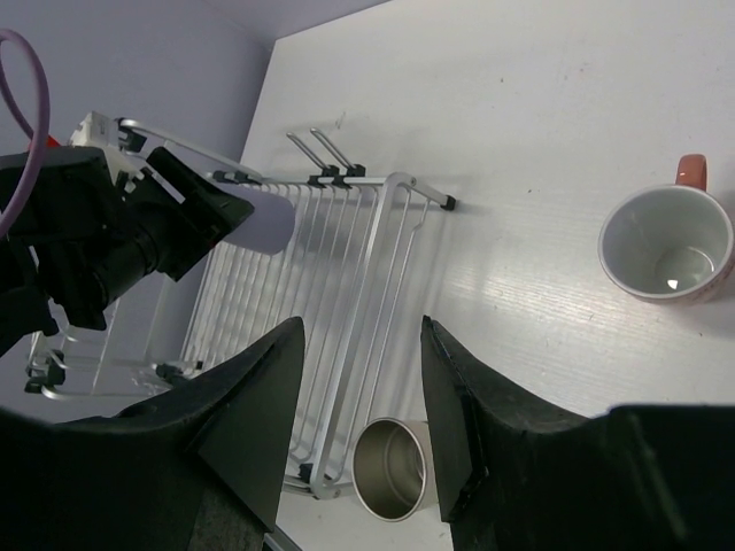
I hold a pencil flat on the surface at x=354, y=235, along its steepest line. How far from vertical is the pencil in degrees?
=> 89°
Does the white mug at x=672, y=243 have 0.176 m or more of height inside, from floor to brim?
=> Nope
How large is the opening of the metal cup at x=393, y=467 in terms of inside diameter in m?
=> 0.070 m
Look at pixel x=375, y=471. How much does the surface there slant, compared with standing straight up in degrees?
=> 7°
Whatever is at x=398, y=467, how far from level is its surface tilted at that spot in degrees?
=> 58°
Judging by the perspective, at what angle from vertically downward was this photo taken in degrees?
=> 45°
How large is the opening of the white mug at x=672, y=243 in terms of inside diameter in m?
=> 0.062 m
